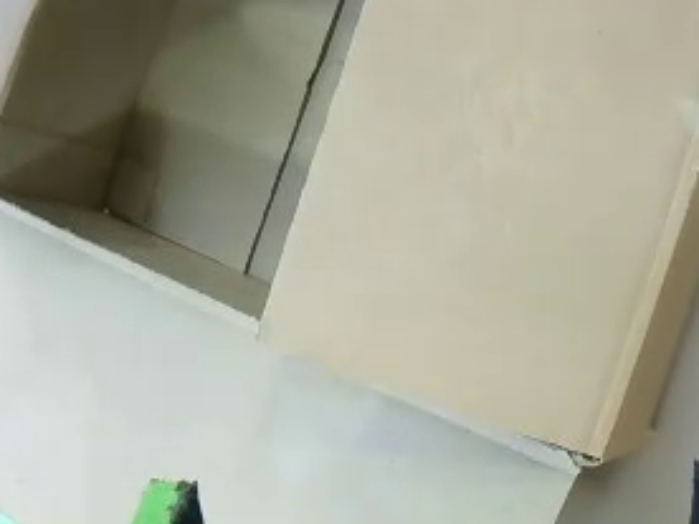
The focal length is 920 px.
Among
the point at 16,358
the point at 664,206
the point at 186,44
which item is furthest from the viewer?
the point at 186,44

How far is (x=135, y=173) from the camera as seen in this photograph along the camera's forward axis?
54.2 centimetres

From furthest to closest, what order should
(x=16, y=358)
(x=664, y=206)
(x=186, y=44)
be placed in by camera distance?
(x=186, y=44) > (x=16, y=358) > (x=664, y=206)

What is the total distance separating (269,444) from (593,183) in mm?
158

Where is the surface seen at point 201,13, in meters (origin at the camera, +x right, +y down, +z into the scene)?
(-0.089, -0.147, 0.529)

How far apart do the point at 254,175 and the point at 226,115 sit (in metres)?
0.043

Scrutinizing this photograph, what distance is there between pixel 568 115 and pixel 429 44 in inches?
2.03

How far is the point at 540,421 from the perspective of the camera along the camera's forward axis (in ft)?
0.963

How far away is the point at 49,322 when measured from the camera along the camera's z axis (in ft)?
1.376

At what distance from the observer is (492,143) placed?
29.4 centimetres

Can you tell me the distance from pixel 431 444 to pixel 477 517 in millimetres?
32

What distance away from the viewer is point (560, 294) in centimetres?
29.2

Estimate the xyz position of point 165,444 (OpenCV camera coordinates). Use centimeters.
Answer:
(-7.6, 7.5, 36.9)

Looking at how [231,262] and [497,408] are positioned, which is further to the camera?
[231,262]

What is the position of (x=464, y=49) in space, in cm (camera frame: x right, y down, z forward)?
(3.8, -7.0, 29.6)

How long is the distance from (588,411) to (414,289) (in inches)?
2.75

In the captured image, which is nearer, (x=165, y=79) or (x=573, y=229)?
(x=573, y=229)

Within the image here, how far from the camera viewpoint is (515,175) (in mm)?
293

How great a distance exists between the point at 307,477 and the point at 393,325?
7.7cm

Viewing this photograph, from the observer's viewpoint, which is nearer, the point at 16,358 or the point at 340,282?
the point at 340,282

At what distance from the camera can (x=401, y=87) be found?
299 millimetres

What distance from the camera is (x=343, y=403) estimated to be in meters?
0.343

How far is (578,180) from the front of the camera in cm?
29.0
